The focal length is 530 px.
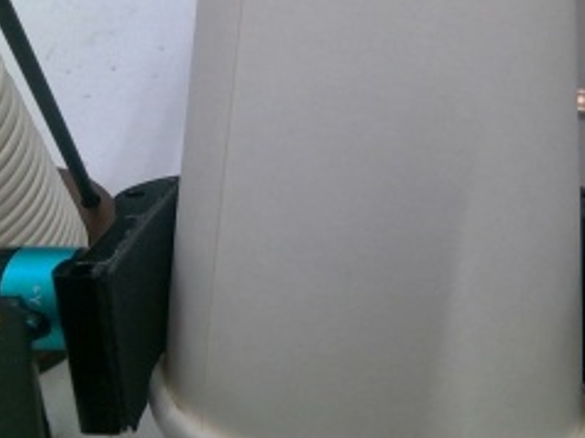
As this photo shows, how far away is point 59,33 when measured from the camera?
1.141 ft

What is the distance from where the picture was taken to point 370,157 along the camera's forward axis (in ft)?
0.217

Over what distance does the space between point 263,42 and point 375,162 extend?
0.022 m

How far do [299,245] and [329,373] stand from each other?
1.6 cm

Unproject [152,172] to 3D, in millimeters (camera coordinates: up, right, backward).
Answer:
(24, -72, -276)

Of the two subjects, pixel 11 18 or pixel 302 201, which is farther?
pixel 11 18

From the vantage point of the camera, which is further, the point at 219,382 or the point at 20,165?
the point at 20,165

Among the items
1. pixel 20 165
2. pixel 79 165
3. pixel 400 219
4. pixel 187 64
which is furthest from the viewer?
pixel 187 64

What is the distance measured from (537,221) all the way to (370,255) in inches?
0.94

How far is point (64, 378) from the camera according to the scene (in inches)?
8.13

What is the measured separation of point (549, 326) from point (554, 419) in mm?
13

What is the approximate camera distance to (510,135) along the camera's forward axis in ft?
0.223

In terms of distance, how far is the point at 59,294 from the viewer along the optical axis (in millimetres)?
73

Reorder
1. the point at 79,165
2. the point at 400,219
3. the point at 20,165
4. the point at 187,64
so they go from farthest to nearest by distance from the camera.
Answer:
the point at 187,64
the point at 79,165
the point at 20,165
the point at 400,219

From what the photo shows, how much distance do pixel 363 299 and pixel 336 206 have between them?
12mm

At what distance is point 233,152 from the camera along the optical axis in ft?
0.237

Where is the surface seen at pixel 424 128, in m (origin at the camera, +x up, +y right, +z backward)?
(0.011, 0.017, -0.066)

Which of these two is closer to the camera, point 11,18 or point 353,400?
point 353,400

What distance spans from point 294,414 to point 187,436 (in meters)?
0.017

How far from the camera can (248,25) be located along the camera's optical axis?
7.1 cm

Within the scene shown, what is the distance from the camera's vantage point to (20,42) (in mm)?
182

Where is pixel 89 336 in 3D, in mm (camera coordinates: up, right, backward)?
(-16, -28, -74)

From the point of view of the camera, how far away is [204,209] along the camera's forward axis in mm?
76
